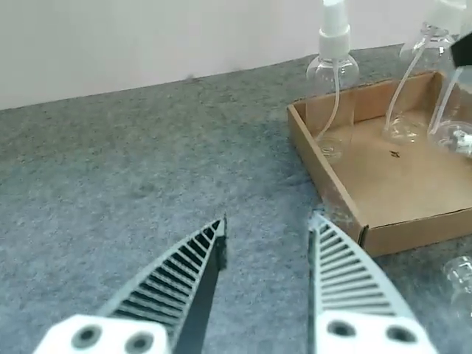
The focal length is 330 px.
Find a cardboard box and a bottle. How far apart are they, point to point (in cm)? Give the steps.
Cardboard box: pixel (397, 198), depth: about 27.2 cm
Bottle: pixel (333, 71), depth: about 25.5 cm
Gap across the image: about 11.3 cm
Depth gap = 27.2 - 25.5 = 1.7 cm
Total distance = sqrt(gap across the image^2 + depth gap^2) = sqrt(11.3^2 + 1.7^2) = 11.4 cm
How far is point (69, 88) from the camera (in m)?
0.459
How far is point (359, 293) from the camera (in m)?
0.087
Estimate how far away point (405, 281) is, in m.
0.224
